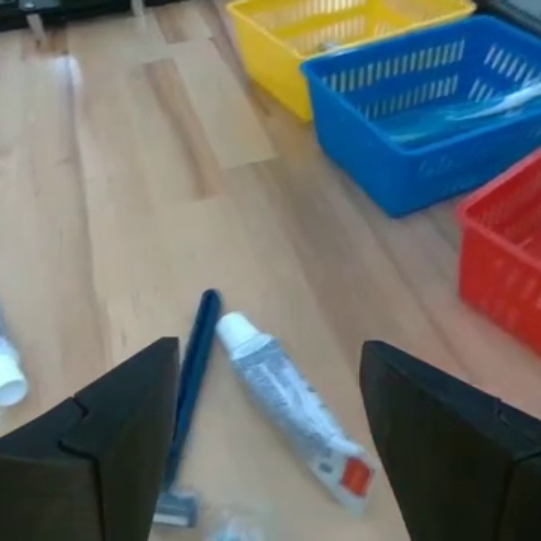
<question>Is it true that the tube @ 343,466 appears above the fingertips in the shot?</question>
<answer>No.</answer>
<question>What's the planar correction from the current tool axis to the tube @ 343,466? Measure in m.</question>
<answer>The gripper should go 0.029 m to the right and 0.072 m down.</answer>
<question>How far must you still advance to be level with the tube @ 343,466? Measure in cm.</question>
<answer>The tube @ 343,466: 4.6 cm.</answer>
